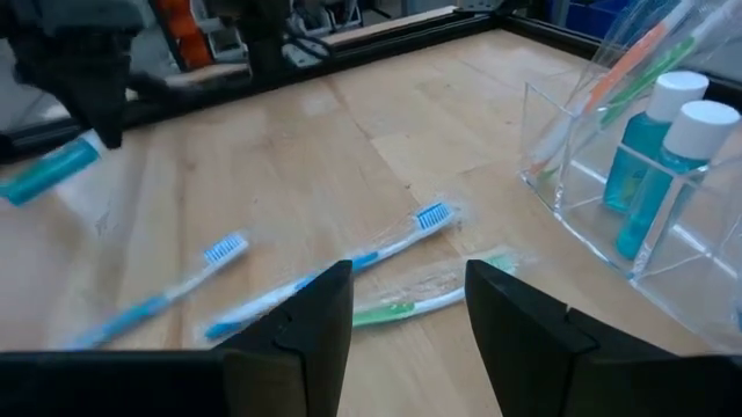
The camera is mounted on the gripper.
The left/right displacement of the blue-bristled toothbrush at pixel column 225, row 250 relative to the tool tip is 118mm to the left.
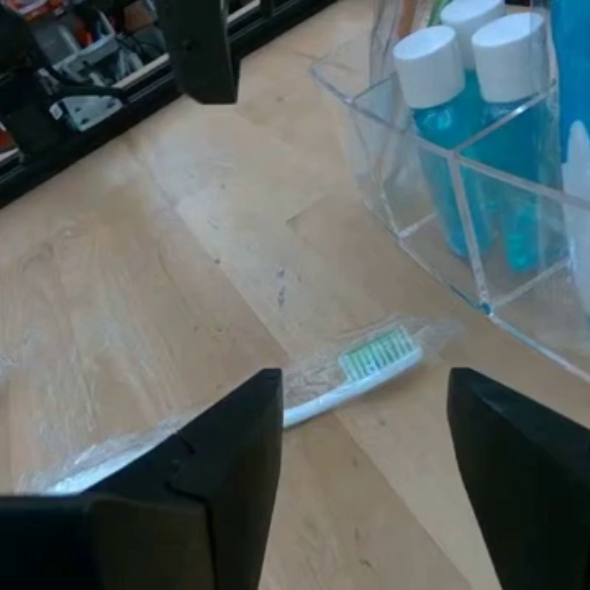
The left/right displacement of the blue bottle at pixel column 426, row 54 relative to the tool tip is 27mm to the right.
